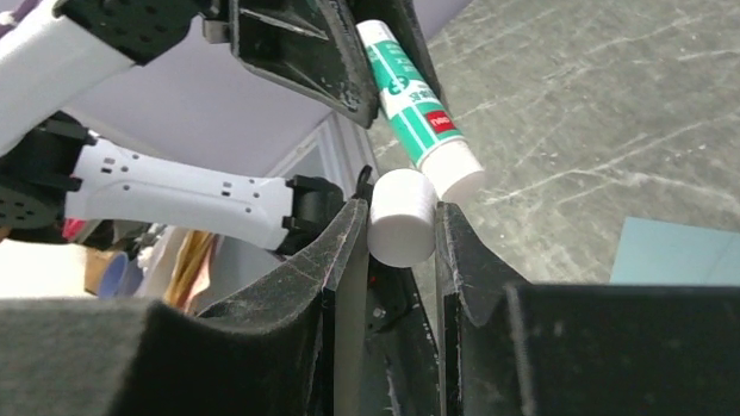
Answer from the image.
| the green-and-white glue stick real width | 1.8 cm |
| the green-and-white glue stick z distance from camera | 16.8 cm |
